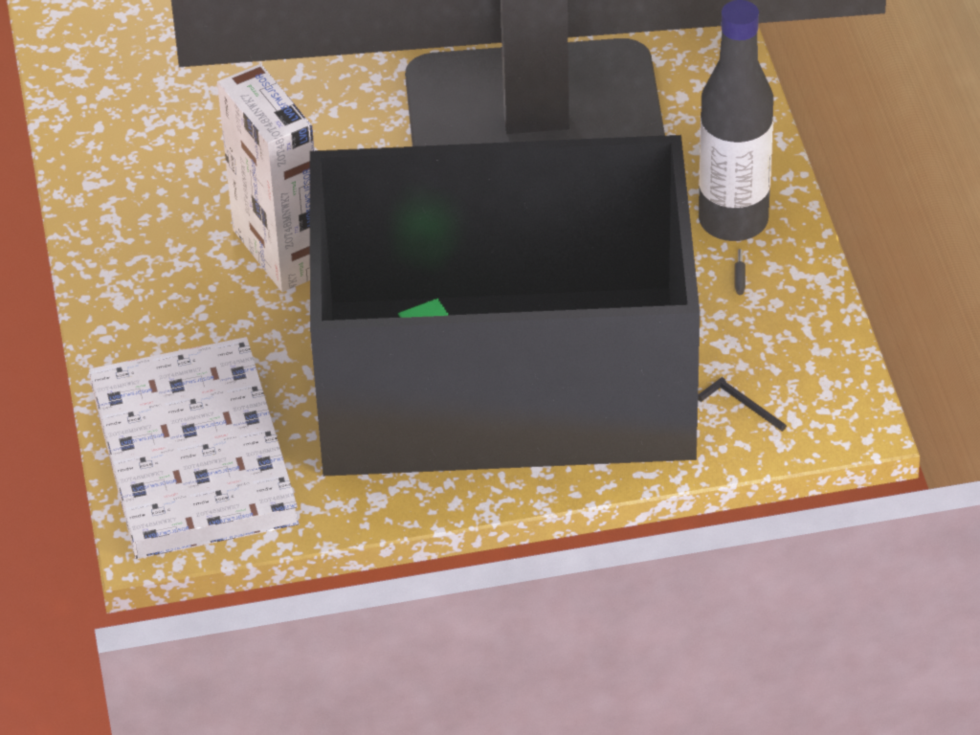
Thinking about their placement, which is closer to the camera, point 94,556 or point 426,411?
point 426,411

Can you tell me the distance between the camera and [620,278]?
306.0 centimetres

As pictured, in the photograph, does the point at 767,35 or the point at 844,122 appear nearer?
the point at 844,122

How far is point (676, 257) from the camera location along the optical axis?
2.951m

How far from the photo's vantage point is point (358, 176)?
116.69 inches

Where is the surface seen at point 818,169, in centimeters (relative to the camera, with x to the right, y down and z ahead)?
(36.2, -21.8, 404.2)

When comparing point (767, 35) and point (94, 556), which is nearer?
point (94, 556)

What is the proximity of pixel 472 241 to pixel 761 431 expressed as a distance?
28.7 cm

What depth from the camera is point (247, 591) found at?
3.691 meters

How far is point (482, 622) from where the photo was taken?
240.5cm

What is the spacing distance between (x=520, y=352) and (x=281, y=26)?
439mm

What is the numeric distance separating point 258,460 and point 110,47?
54.5 cm

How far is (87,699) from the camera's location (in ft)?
11.819

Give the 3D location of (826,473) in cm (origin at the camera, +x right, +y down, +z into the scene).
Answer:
(26.9, 8.5, 293.4)

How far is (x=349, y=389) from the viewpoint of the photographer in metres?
2.867

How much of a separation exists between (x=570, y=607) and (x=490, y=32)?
85.7cm

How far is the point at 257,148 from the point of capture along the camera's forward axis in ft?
9.794
